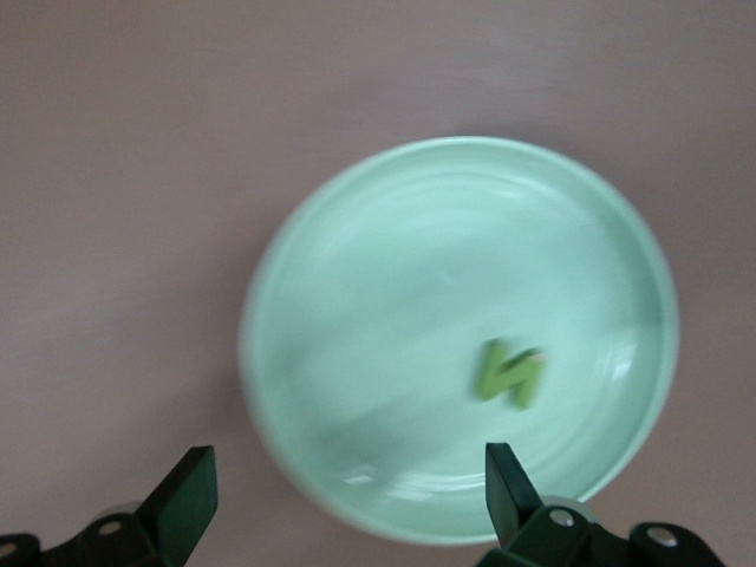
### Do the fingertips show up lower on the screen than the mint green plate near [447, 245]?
Yep

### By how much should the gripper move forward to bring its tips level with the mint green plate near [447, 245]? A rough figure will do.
7cm

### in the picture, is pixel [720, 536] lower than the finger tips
Yep

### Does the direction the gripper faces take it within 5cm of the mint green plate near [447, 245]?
Nope

